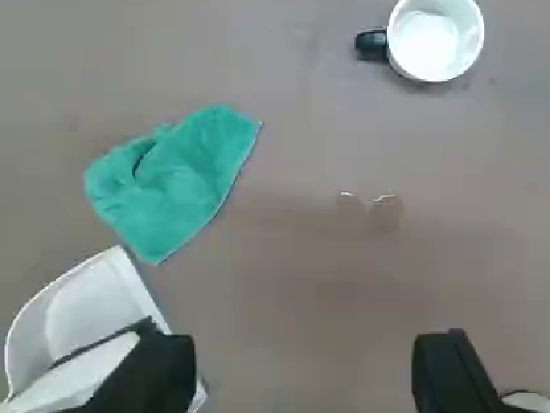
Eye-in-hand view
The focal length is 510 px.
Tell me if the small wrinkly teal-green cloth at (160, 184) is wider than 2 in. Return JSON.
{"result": true}
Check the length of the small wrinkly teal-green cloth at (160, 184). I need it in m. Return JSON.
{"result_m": 0.206}
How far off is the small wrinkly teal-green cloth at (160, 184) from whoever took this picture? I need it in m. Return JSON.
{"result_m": 0.580}
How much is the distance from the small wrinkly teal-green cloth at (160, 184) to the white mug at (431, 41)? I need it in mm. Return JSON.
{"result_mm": 345}
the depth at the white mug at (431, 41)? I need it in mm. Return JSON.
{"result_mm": 572}
